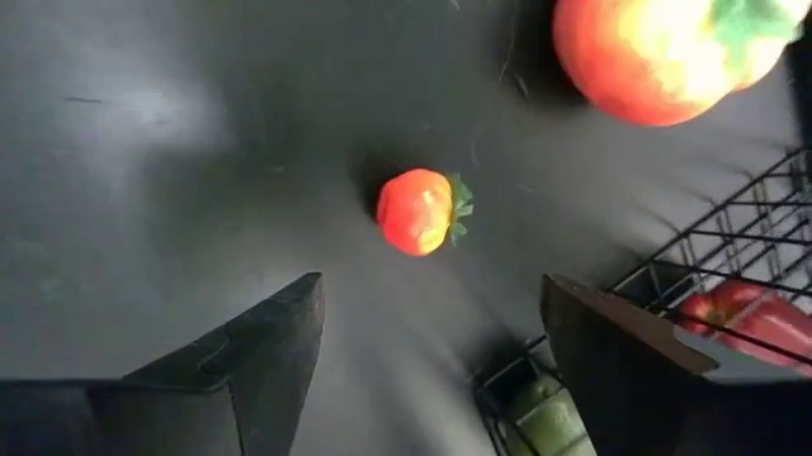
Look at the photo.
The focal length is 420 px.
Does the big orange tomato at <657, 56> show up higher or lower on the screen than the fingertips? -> higher
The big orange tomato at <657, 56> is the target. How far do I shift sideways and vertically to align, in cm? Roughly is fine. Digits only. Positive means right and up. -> [+7, +6]
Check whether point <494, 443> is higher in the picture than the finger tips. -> no
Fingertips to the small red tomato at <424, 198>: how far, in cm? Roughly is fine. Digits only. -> 5
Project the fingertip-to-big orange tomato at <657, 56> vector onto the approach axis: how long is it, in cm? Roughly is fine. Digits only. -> 5
